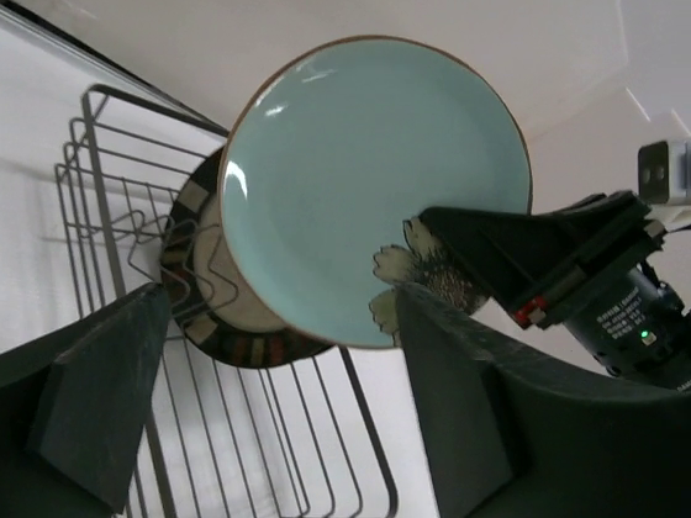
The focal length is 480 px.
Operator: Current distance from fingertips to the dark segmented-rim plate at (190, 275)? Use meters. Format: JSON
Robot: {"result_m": 0.335}
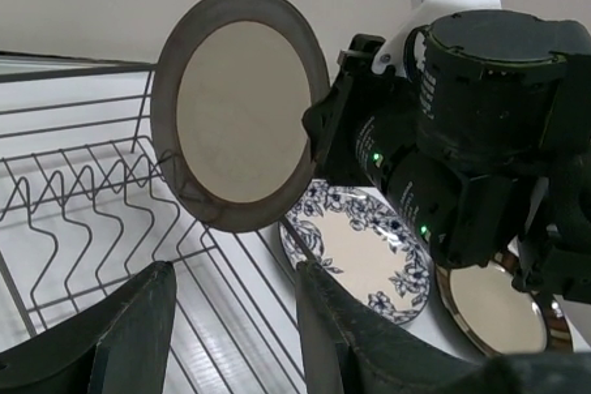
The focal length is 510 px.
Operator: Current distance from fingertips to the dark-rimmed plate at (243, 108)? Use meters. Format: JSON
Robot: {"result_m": 0.339}
